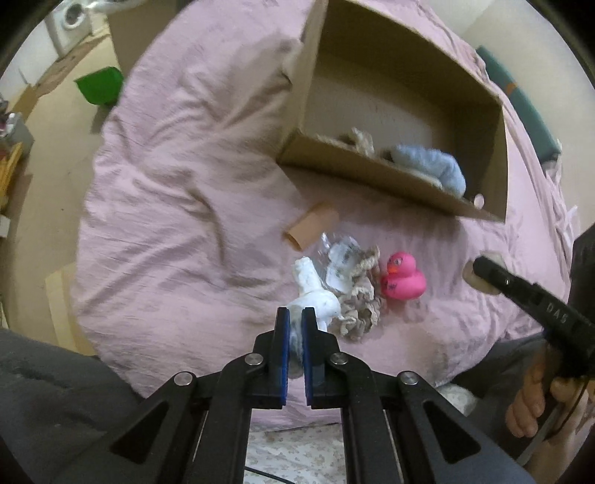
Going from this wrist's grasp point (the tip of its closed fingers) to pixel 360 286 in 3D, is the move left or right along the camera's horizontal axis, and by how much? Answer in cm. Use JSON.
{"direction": "right", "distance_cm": 5.4}

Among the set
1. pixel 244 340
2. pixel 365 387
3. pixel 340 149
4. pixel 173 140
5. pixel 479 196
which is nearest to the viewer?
pixel 365 387

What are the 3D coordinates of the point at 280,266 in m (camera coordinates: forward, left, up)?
(0.197, 0.013, -0.011)

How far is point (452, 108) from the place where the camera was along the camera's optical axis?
0.803 ft

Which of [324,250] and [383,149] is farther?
[383,149]

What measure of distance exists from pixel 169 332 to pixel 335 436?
0.696ft

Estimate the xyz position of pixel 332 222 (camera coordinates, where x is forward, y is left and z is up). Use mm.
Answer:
(216, -36, 30)

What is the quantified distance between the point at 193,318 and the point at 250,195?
11.6 centimetres

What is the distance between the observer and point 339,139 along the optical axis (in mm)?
236

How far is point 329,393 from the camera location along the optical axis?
0.064m

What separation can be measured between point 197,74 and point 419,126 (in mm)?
312

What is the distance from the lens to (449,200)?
19.0 centimetres

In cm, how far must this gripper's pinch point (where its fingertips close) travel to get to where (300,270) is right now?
2.9

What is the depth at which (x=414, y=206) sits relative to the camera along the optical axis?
0.831ft

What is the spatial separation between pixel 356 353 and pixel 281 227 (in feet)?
0.422

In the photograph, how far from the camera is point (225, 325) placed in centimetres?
17.3

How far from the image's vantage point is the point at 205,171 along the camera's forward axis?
0.625ft

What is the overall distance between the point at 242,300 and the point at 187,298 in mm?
47

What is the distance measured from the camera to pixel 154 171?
187 mm

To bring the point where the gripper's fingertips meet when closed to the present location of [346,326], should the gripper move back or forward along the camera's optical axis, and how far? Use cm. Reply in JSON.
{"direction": "forward", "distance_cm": 4.8}

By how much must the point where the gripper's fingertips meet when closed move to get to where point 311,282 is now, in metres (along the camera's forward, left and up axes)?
(0.011, -0.011, 0.017)

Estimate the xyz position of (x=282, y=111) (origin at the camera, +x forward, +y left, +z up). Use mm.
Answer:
(230, 14, 165)

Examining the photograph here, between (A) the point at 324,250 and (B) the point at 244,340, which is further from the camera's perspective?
(A) the point at 324,250

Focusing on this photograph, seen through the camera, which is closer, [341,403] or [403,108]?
[341,403]

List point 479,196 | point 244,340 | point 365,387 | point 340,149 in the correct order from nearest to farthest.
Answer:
point 365,387, point 340,149, point 244,340, point 479,196

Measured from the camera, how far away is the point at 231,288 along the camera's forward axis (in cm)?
18.9

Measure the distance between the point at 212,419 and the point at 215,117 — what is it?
0.273 metres
